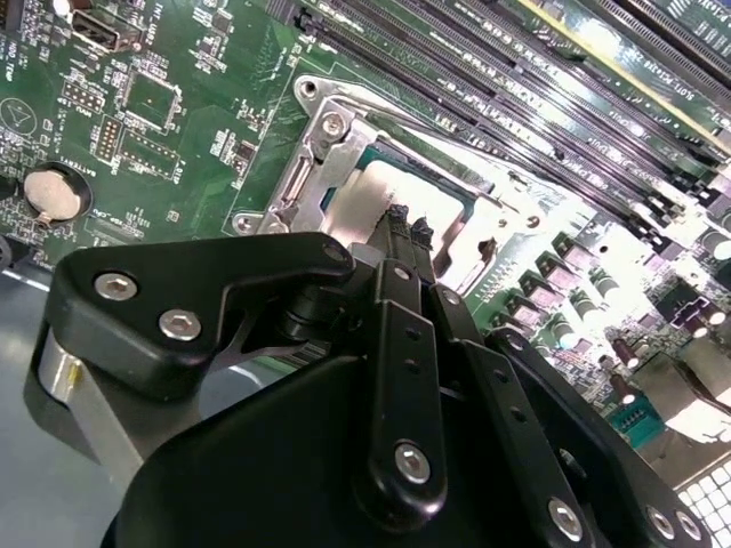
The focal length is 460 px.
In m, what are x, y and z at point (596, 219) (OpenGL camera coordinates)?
(0.088, 0.020, -0.170)

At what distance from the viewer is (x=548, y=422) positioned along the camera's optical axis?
103 mm

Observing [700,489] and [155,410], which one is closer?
[155,410]

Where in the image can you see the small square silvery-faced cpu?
[372, 198]

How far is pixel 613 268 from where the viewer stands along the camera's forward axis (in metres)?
0.180

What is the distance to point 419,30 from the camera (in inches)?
5.38

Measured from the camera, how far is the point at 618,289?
0.576 ft

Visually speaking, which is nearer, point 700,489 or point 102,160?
point 102,160

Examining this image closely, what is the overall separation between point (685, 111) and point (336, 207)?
0.394ft

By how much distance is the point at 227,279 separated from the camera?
0.085 m

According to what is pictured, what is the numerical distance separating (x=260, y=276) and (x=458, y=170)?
9.5 centimetres

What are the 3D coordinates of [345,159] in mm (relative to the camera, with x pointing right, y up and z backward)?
(-6, 38, -154)

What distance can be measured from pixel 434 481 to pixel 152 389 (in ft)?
0.143

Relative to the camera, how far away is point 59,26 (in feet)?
0.466

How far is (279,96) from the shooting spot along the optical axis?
0.151 metres

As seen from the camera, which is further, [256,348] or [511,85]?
[511,85]

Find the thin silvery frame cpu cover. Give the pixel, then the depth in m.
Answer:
[326,148], 0.155 m

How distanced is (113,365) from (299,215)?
0.342 feet

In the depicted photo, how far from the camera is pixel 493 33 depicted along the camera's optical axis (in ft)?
0.448
